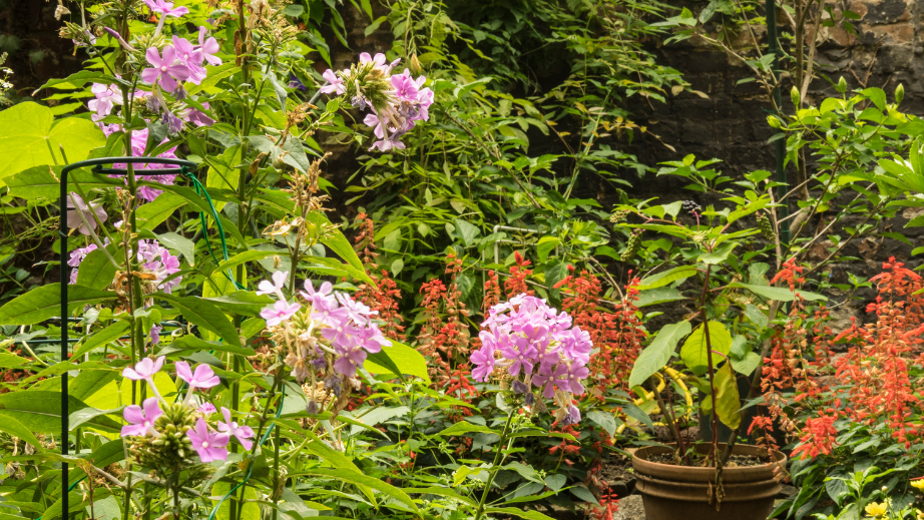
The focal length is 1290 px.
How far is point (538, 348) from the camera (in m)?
1.40
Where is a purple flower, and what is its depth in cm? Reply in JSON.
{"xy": [533, 352], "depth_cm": 140.2}
